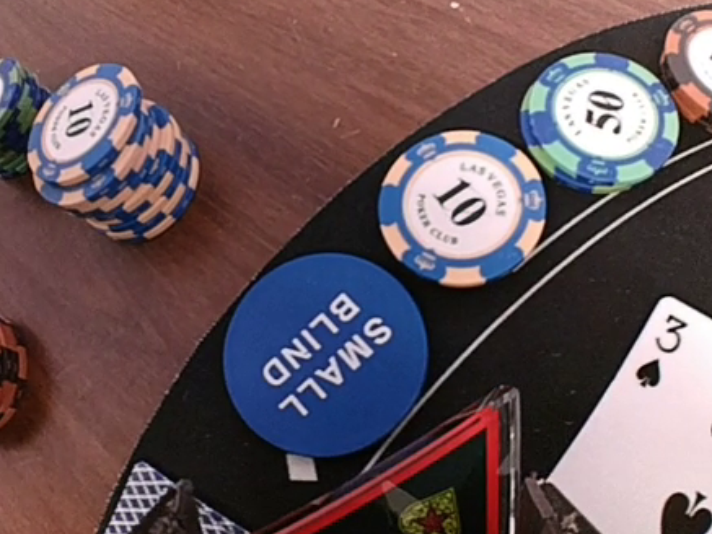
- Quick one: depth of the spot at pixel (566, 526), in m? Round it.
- 0.07 m
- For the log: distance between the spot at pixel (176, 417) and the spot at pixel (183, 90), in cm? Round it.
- 11 cm
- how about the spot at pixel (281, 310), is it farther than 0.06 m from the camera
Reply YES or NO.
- YES
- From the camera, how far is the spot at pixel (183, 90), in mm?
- 173 mm
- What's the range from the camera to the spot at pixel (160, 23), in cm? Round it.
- 19 cm
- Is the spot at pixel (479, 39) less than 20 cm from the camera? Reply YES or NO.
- YES
